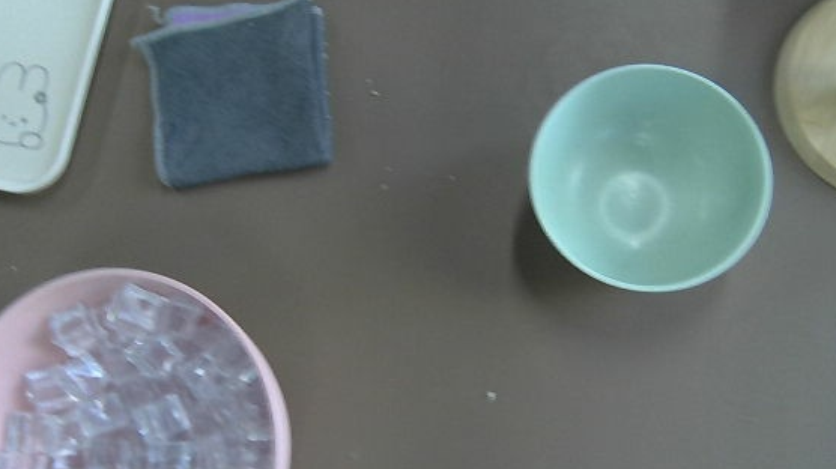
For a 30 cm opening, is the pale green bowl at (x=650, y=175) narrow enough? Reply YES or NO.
YES.

